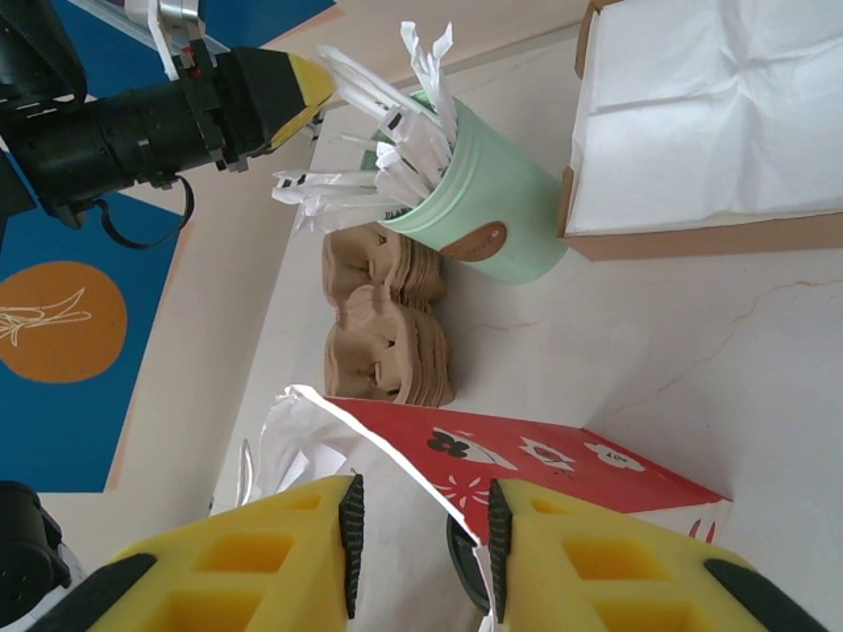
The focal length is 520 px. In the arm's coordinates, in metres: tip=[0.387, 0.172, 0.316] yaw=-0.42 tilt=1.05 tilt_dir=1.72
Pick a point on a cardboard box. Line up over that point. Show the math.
Cardboard box: at (814, 231)
Spot straight below the gripper: (771, 507)
Error right in the image ≈ 0.056 m
Error up in the image ≈ 0.150 m
Image right, in the arm's axes = (cos(yaw), sin(yaw)) = (cos(-0.42), sin(-0.42)) = (0.913, -0.408)
Image up, in the arm's axes = (-sin(yaw), cos(yaw)) = (0.408, 0.913)
Move = error right × image right + error up × image up = 0.056 × (0.913, -0.408) + 0.150 × (0.408, 0.913) = (0.112, 0.114) m
New position = tip + move = (0.387, 0.172) + (0.112, 0.114) = (0.499, 0.286) m
Distance to move = √(0.112² + 0.114²) = 0.160 m
Lined up before moving (within 0.02 m)? 0.160 ≥ 0.02, so no
